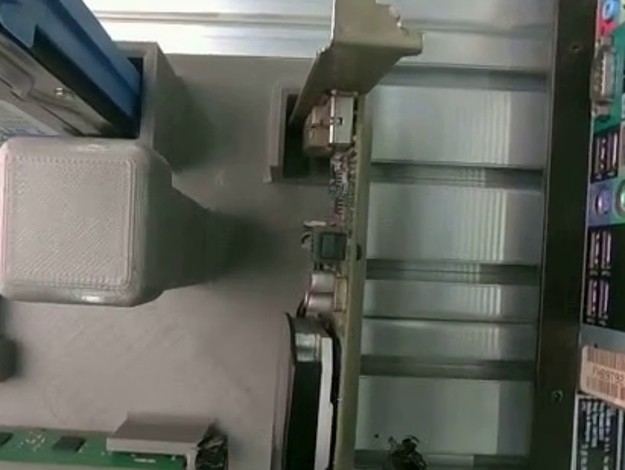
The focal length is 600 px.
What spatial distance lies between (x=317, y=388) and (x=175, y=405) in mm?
97

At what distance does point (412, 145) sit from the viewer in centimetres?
25.3

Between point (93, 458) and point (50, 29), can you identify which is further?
point (93, 458)

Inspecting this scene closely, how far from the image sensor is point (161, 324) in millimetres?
240

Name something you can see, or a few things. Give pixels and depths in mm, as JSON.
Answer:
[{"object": "graphics card", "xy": [326, 370], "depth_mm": 166}]

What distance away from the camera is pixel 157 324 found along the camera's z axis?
0.787ft

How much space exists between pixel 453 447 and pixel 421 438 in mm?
14

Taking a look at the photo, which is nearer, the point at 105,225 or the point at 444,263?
the point at 105,225

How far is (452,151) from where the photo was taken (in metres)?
0.253

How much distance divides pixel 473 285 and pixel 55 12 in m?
0.184

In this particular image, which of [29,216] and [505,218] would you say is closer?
[29,216]

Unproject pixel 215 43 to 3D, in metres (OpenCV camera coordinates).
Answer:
(-0.040, -0.079, 0.252)

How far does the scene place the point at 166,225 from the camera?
121mm

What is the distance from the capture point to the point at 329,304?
0.566 ft

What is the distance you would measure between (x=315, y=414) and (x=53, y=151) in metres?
0.101

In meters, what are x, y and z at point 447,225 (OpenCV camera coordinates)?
(0.056, -0.003, 0.252)

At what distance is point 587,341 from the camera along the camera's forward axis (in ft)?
0.748

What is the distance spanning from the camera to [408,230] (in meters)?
0.251
